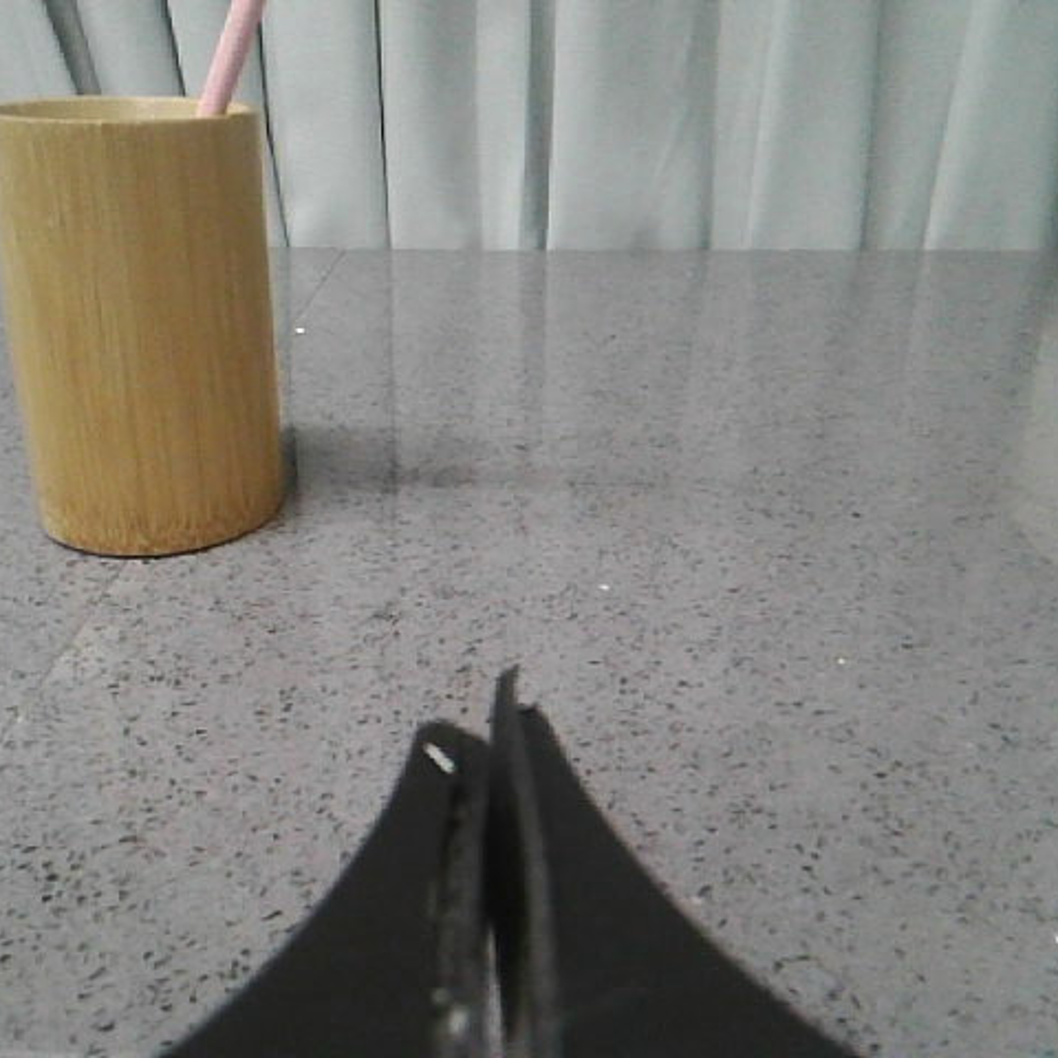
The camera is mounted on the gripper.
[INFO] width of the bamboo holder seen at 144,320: 3.1 inches
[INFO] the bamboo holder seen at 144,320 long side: 5.9 inches
